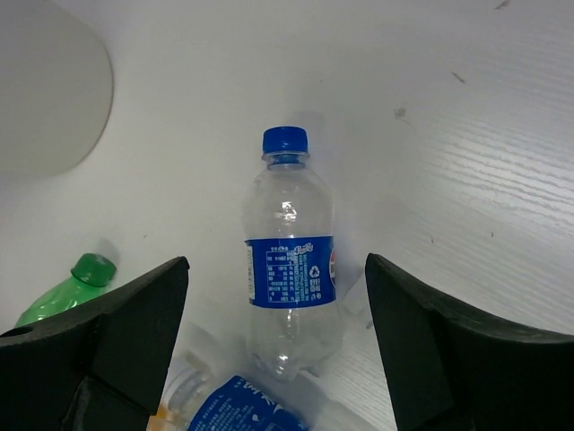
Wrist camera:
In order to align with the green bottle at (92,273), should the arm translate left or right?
Left
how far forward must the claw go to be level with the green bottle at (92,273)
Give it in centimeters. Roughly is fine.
8 centimeters
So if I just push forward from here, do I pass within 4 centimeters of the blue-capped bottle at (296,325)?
No
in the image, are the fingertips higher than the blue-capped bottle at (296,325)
Yes
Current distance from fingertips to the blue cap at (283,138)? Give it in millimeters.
103 millimeters
